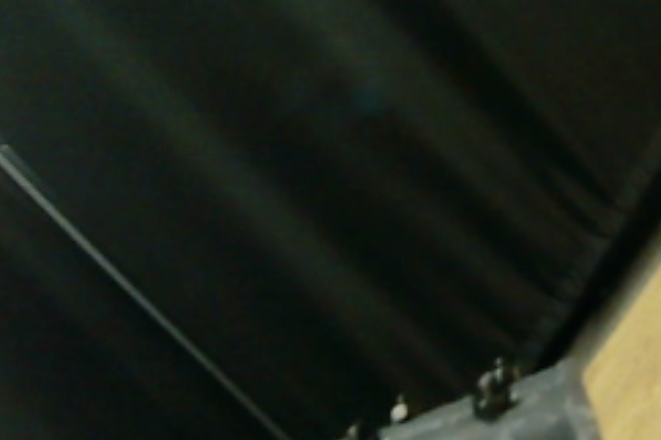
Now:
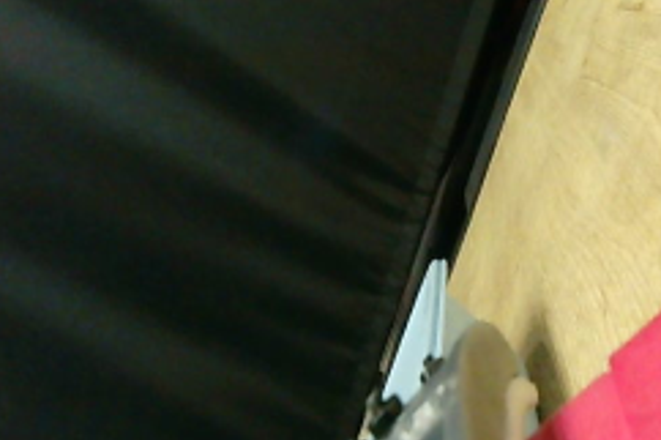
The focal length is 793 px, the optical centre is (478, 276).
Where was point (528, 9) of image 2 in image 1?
out of view
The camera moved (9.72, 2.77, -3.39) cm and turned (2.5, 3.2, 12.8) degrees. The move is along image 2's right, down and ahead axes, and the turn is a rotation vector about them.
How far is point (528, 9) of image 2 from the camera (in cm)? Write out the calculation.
Match in image 1: out of view, so can't triangulate
Estimated depth ≈ 55.5 cm
